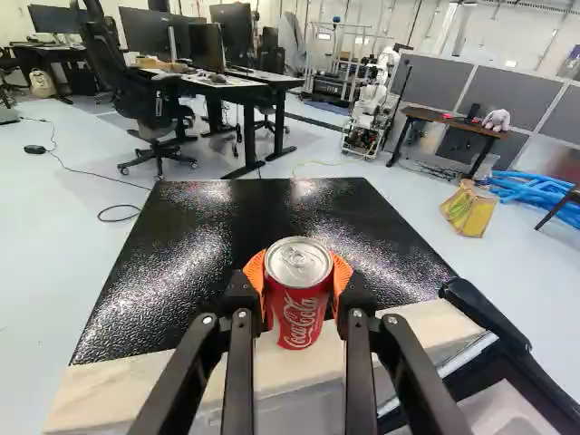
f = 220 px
> Where along the depth axis is the spot at (60,83), counting from the camera?
11 ft
> Seen from the camera, which is farther off, the red can at (299,318) or the spot at (270,229)?
the spot at (270,229)
> Okay, the spot at (349,159) versus the spot at (508,410): which one's closer to the camera?
the spot at (508,410)
> I need to know if the spot at (100,108) is closer than 6.6 ft to the camera.
nope
